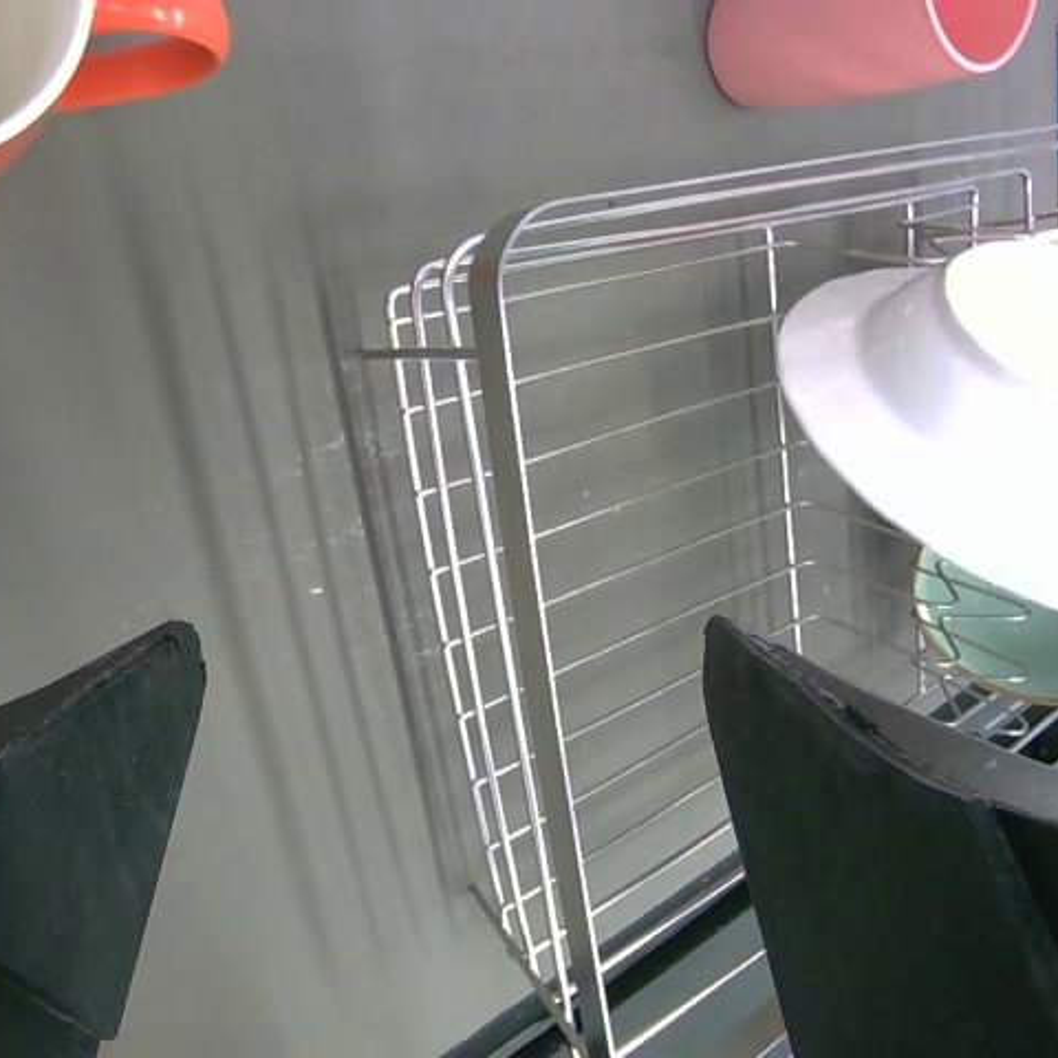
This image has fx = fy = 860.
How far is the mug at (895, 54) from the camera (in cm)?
32.5
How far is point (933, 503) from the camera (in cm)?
31.8
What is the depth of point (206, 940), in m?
0.32
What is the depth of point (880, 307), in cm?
33.7
